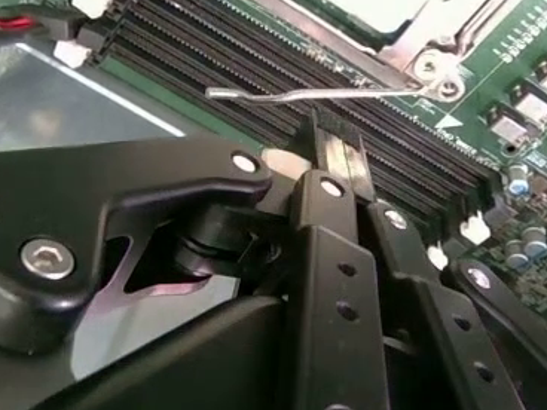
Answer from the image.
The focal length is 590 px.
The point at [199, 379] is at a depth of 2.8 inches.
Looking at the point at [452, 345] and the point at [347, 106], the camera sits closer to the point at [452, 345].
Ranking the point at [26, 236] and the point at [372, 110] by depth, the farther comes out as the point at [372, 110].
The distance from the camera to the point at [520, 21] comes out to 6.5 inches.
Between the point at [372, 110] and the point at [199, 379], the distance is 5.3 inches.
